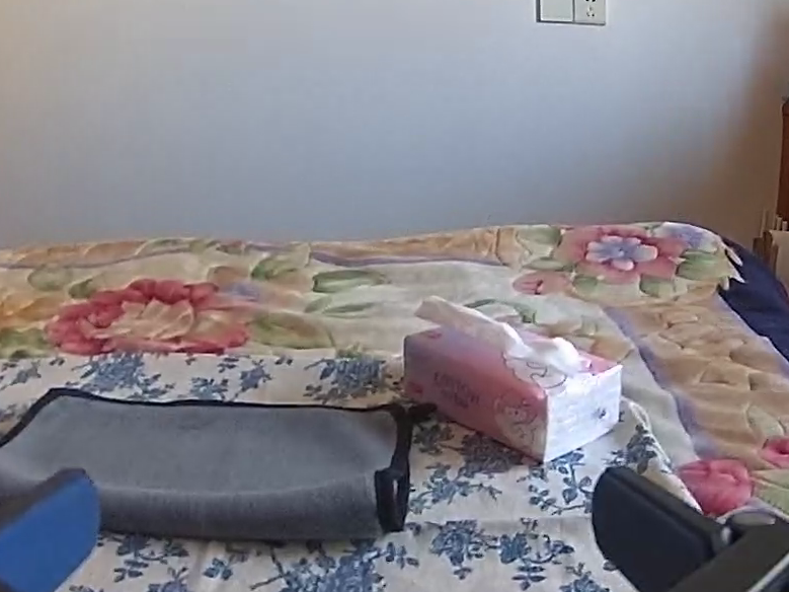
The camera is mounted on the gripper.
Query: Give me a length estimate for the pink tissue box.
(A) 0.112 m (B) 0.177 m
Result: (B) 0.177 m
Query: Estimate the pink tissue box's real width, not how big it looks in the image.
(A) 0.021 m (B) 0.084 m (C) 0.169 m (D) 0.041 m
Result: (B) 0.084 m
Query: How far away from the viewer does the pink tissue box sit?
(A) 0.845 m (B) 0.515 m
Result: (B) 0.515 m
